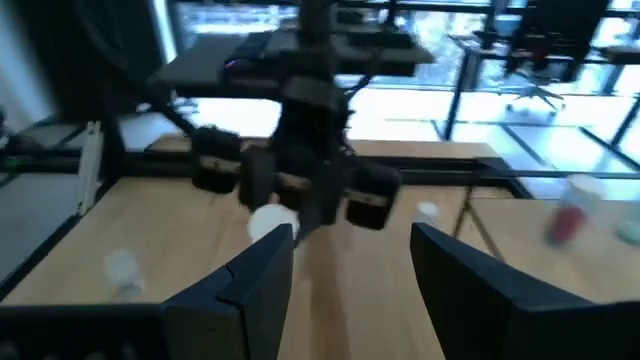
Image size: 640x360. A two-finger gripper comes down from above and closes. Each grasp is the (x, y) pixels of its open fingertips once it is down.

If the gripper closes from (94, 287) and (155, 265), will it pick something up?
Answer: Yes

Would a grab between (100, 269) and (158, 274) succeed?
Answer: Yes

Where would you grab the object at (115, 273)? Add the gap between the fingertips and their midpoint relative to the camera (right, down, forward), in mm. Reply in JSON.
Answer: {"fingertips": [[101, 285], [148, 267]], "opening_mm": 50, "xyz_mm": [-234, 111, 374]}

